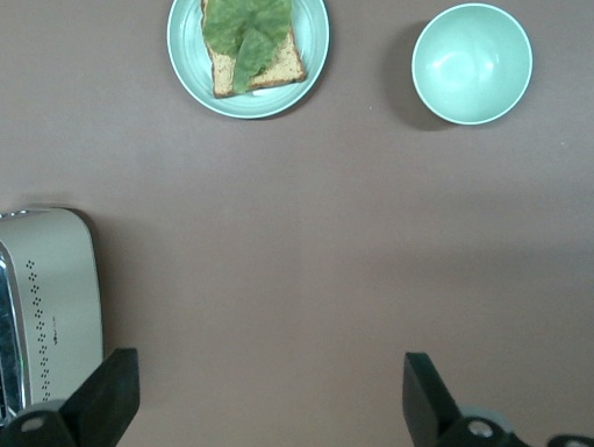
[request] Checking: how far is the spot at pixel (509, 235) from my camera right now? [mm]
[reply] 579 millimetres
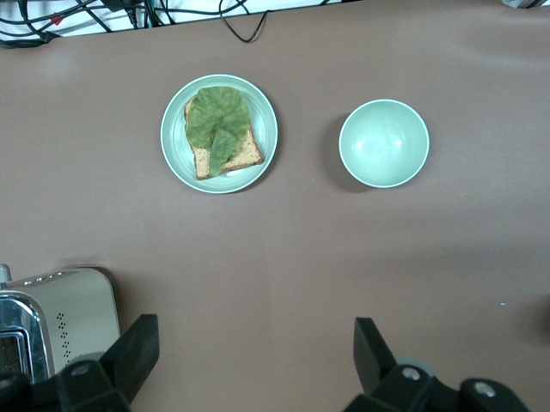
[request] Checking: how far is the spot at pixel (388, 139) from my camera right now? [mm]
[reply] 545 millimetres
